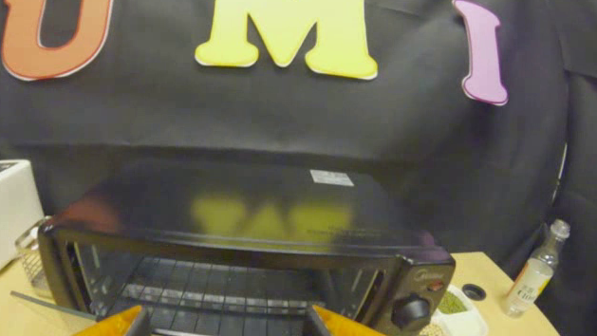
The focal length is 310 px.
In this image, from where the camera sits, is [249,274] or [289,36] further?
[289,36]

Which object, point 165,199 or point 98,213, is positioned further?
point 165,199

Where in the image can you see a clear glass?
(31, 253)

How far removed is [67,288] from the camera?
181mm

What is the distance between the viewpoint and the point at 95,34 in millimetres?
448

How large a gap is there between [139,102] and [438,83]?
2.038 feet

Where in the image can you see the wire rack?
(212,296)

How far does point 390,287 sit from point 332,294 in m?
0.127

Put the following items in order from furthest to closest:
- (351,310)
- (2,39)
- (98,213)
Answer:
(2,39), (351,310), (98,213)

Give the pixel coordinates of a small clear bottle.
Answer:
(534, 272)

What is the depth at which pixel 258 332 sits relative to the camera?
0.280m

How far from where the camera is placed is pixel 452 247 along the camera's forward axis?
28.09 inches

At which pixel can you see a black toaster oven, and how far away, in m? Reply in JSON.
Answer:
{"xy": [245, 215], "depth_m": 0.243}

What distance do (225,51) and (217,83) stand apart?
2.87 inches

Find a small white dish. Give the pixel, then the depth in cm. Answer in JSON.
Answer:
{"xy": [449, 320], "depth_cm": 36.5}

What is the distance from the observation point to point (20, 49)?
15.49 inches

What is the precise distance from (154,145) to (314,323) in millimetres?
496

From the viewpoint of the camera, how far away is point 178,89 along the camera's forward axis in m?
0.514

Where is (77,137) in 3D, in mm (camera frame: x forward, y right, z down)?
(475, -417, -81)

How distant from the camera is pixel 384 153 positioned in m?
0.618

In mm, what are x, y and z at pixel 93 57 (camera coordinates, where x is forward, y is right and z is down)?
(457, -375, -262)

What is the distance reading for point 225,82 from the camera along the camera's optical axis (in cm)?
53.3
